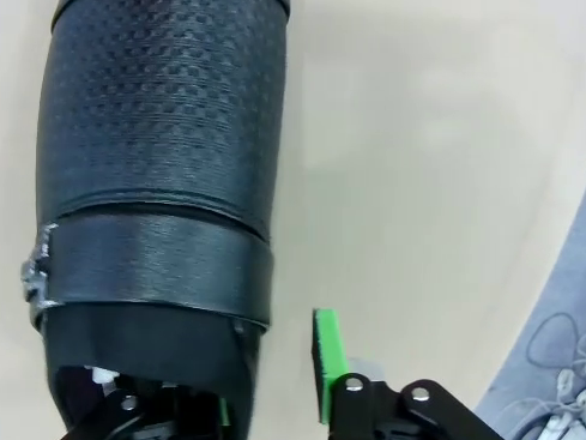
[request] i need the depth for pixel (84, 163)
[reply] 10.4 cm.
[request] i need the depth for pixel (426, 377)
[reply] 23.3 cm.
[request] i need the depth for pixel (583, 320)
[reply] 137.5 cm.
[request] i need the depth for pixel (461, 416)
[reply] 8.8 cm.
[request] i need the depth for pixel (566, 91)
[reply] 18.0 cm.
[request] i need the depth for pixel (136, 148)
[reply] 10.4 cm.
